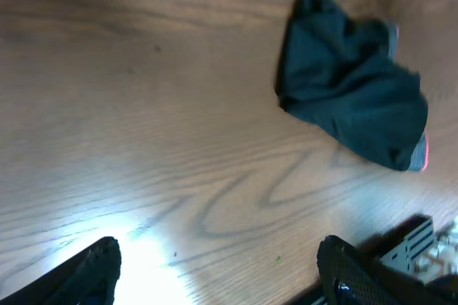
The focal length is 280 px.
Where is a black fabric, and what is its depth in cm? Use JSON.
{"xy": [346, 90], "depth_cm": 36.7}
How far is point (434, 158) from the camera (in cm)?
56.2
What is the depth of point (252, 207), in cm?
35.4
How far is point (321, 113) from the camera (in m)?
0.371
